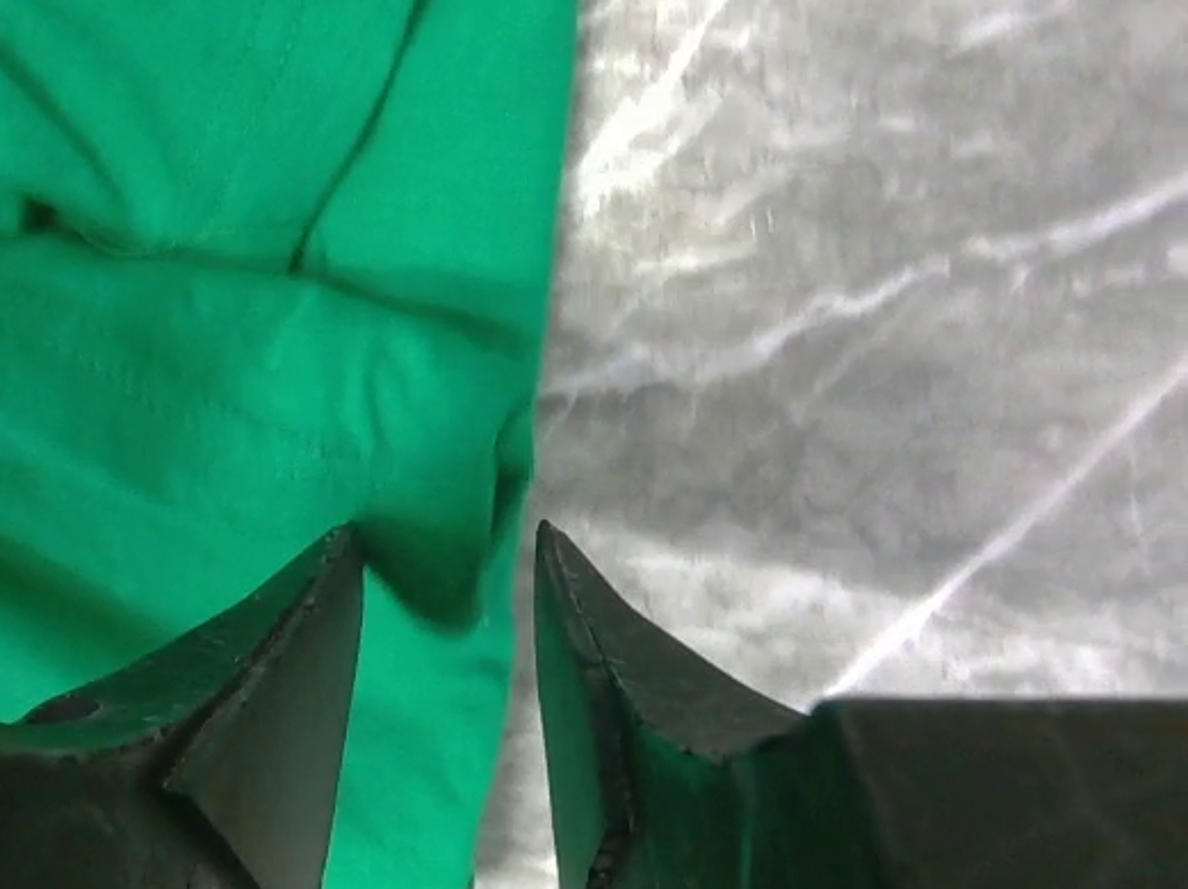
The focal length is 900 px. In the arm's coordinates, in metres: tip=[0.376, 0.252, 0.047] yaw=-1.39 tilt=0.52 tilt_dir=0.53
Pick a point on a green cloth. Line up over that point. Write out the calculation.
Green cloth: pixel (142, 210)
Spot straight below the gripper: (453, 534)
Error right in the image ≈ -0.054 m
Error up in the image ≈ 0.053 m
Image right, in the arm's axes = (cos(yaw), sin(yaw)) = (cos(-1.39), sin(-1.39)) = (0.180, -0.984)
Image up, in the arm's axes = (-sin(yaw), cos(yaw)) = (0.984, 0.180)
Move = error right × image right + error up × image up = -0.054 × (0.180, -0.984) + 0.053 × (0.984, 0.180) = (0.042, 0.063) m
Target = tip + move = (0.376, 0.252) + (0.042, 0.063) = (0.418, 0.315) m
Distance to move = √(0.042² + 0.063²) = 0.076 m
Lined up to begin with (within 0.02 m)? 0.076 ≥ 0.02, so no
